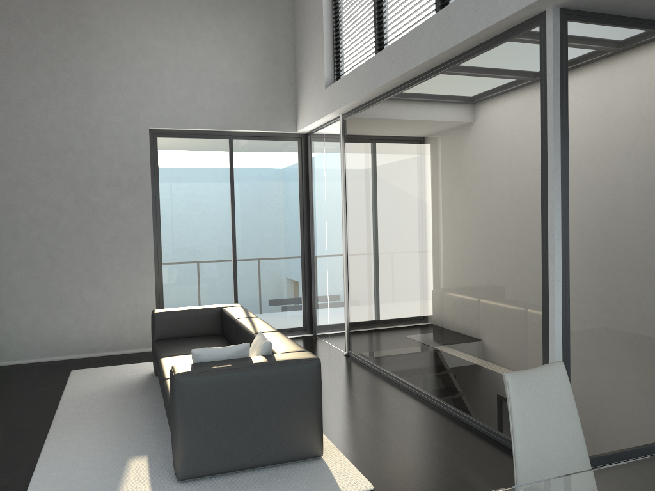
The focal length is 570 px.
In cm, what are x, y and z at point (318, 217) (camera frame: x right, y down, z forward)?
(-12, -36, 726)

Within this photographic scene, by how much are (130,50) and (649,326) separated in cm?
608

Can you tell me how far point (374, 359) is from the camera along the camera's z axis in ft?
18.8

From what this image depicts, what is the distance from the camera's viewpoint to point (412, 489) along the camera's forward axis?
3.20 meters

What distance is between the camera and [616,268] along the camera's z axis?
3432 millimetres

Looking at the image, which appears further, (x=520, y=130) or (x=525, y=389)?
(x=520, y=130)

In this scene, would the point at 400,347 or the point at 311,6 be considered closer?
the point at 400,347

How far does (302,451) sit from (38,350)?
170 inches

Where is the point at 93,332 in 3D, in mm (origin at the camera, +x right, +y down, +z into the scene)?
(-2759, 1028, 6677)

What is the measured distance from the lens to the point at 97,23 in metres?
6.59

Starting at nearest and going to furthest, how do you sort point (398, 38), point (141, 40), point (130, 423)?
point (130, 423) → point (398, 38) → point (141, 40)

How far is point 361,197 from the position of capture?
232 inches

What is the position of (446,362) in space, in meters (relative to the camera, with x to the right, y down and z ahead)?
(0.93, 0.91, 4.44)

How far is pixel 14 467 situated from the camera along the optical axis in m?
3.63

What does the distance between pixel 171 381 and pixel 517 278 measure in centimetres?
221

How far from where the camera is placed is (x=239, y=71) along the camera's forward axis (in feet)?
23.5

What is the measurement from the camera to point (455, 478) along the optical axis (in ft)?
10.9

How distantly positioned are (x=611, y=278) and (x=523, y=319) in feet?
1.87

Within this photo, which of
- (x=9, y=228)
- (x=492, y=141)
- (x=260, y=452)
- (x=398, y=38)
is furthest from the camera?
(x=9, y=228)

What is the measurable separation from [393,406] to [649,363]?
191cm

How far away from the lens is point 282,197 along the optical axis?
7.53 metres

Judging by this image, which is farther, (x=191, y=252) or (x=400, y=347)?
(x=191, y=252)

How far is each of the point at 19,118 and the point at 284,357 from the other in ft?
15.5
